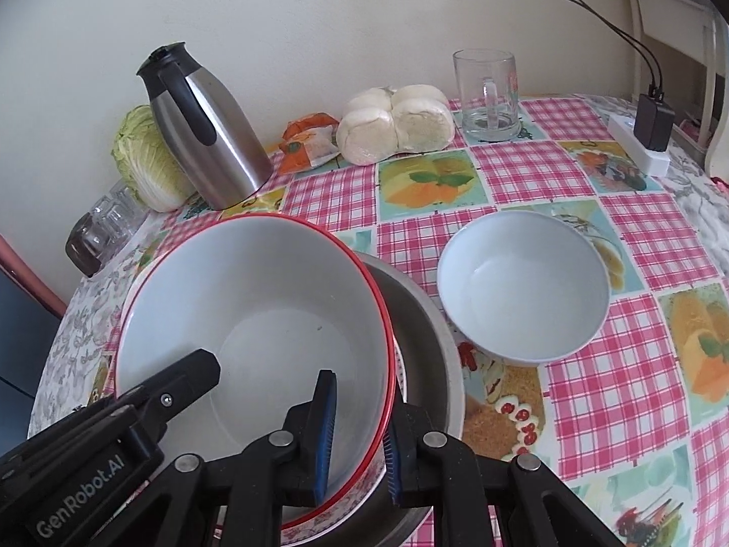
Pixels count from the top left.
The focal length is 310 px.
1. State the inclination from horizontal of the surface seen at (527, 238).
49°
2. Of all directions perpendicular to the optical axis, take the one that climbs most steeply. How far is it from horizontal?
41°
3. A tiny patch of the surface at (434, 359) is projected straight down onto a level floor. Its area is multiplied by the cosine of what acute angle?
23°
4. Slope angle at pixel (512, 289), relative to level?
7°
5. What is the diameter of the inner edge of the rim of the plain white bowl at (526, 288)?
10 centimeters
